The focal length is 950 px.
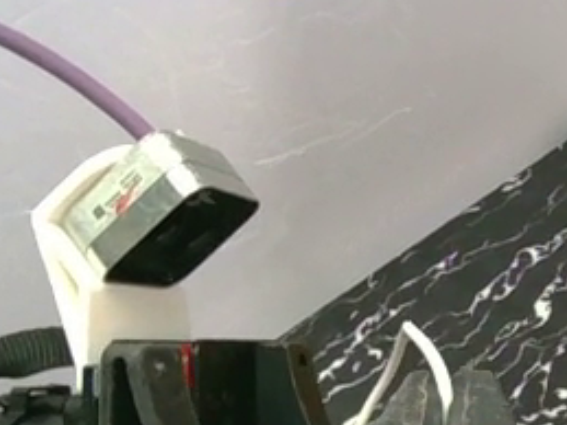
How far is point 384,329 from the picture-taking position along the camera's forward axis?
33.70 inches

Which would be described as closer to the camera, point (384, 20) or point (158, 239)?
point (158, 239)

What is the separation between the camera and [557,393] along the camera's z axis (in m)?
0.71

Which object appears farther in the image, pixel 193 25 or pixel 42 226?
pixel 193 25

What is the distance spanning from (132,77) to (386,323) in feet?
0.97

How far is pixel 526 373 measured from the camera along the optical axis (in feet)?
2.44

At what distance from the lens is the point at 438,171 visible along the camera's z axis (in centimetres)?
97.2

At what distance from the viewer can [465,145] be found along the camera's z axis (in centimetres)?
97.5

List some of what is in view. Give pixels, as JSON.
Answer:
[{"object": "cable", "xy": [443, 375]}]

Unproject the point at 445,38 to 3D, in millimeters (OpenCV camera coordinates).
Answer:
(158, -168, 917)

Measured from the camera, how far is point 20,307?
835mm

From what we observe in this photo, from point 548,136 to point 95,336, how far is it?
801 mm

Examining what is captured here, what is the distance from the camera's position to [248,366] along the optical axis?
0.32 metres

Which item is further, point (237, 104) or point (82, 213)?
point (237, 104)

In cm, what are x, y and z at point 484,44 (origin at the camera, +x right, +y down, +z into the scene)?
(20.1, -16.7, 93.8)

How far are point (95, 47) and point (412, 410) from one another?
2.301 feet

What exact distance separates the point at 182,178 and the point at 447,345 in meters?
0.56

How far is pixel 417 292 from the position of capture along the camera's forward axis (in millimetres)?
879
